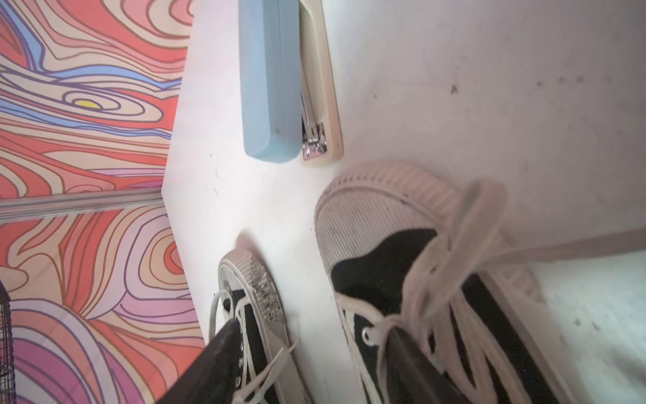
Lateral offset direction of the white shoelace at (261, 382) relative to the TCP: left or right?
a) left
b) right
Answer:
a)
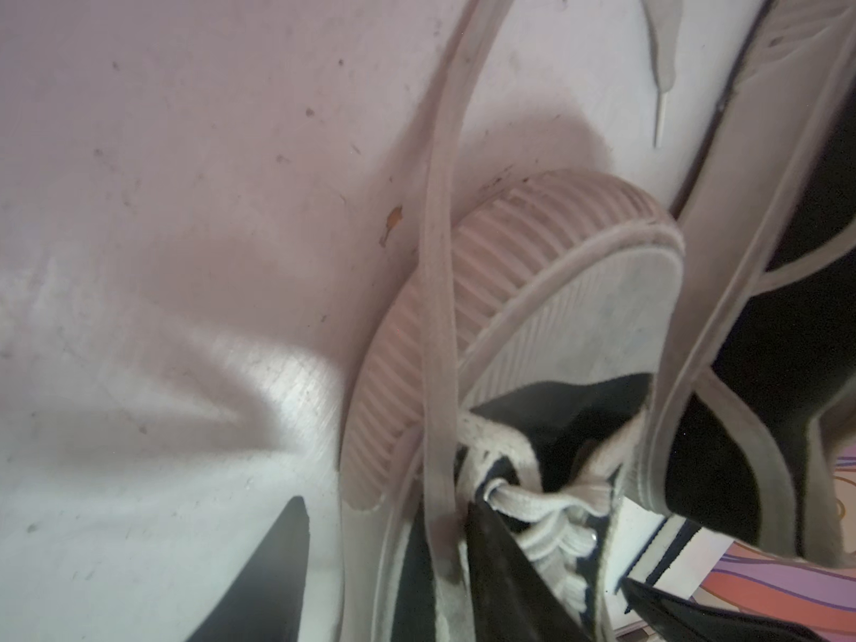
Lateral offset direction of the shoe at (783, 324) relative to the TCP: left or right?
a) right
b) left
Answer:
a)
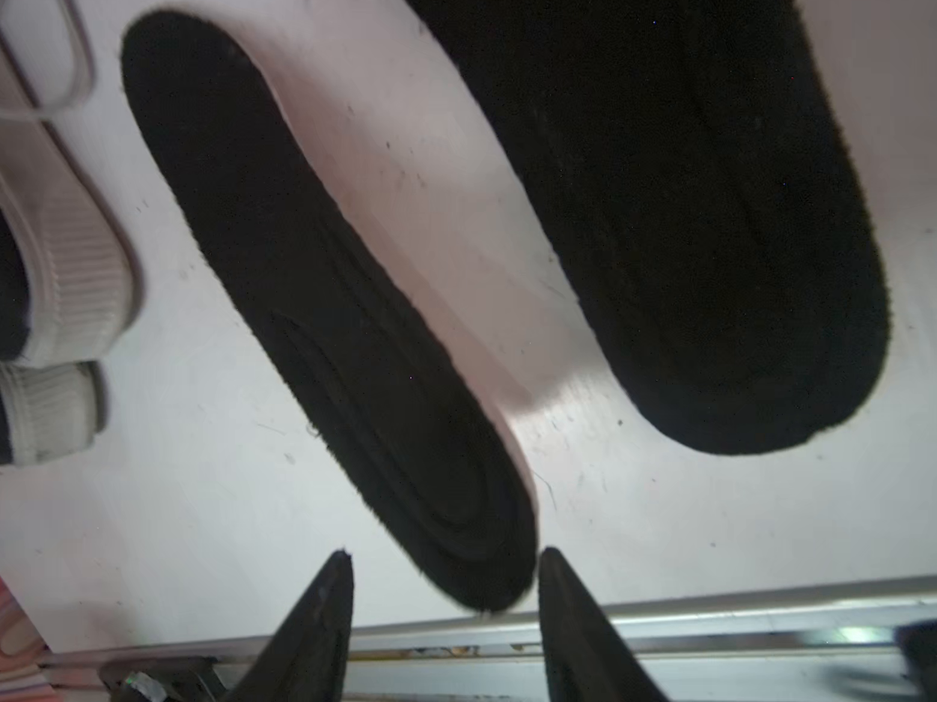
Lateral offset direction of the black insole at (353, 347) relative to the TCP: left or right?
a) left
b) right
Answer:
a)
